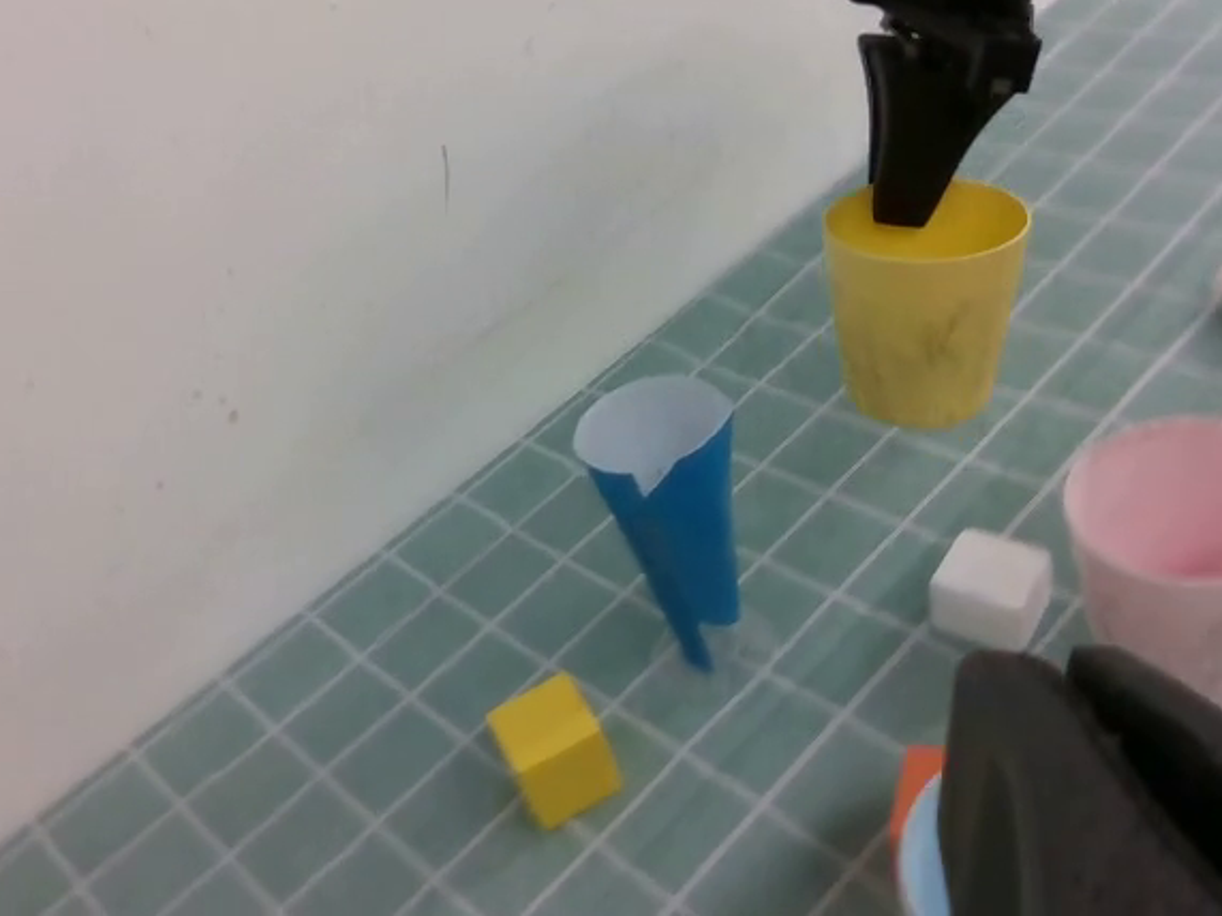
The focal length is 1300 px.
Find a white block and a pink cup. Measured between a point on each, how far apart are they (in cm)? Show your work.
White block: at (991, 583), depth ≈ 52.1 cm
Pink cup: at (1150, 489), depth ≈ 49.4 cm
Difference in the image plane ≈ 6.4 cm
Depth difference = 52.1 − 49.4 = 2.7 cm
Straight-line distance = √(difference in the image plane² + depth difference²) = √(6.4² + 2.7²) = 6.9 cm
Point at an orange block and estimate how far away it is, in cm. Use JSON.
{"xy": [917, 760], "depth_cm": 44.1}
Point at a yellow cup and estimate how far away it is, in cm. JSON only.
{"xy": [921, 294], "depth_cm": 57.0}
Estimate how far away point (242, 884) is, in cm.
54.1
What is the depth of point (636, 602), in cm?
60.8
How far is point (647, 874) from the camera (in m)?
0.489
